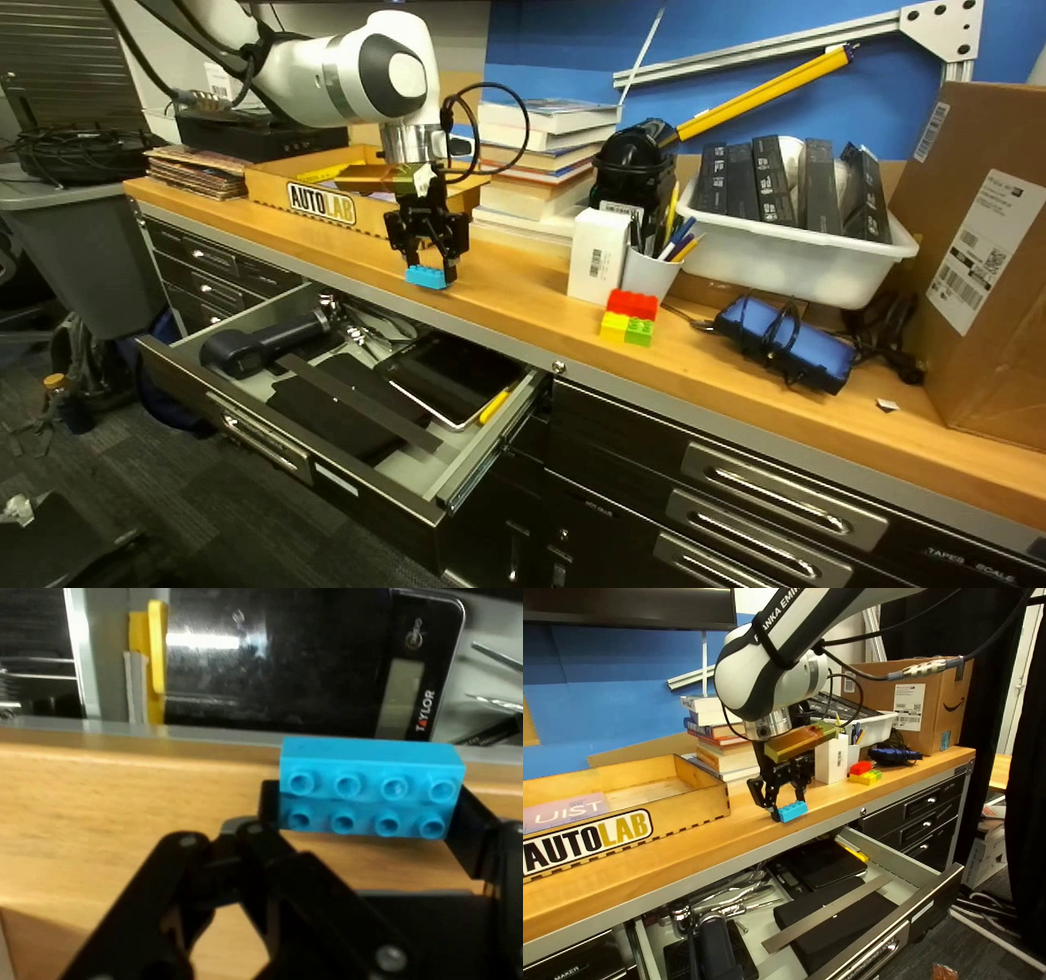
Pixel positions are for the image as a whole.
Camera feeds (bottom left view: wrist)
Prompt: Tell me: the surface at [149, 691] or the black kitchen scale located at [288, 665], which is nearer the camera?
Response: black kitchen scale located at [288, 665]

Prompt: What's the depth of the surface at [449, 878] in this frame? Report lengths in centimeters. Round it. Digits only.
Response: 18

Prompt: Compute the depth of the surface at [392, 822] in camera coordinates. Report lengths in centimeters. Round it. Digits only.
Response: 15

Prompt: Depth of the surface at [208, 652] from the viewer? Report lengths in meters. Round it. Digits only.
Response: 0.30

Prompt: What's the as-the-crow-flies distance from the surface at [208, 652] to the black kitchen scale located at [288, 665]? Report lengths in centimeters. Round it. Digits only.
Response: 6

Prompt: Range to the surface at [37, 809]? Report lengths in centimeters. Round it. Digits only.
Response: 22

